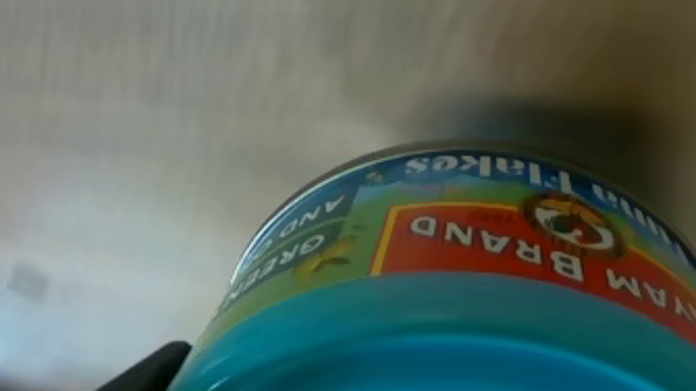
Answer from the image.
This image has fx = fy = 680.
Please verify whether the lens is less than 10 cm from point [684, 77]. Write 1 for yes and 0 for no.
1
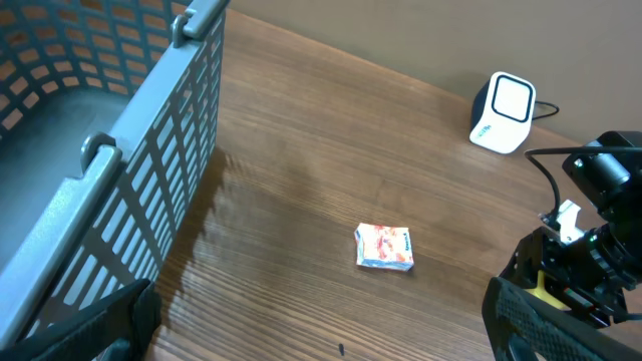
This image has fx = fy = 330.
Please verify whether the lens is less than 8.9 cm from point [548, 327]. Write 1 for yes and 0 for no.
1
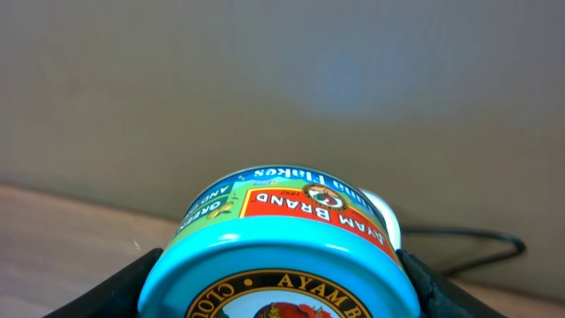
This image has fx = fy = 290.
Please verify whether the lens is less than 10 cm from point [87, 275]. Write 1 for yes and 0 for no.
0
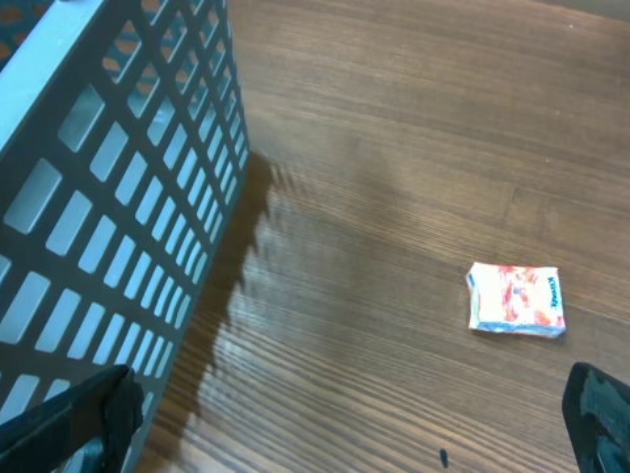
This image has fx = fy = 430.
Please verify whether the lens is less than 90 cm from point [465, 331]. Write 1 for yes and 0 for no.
1
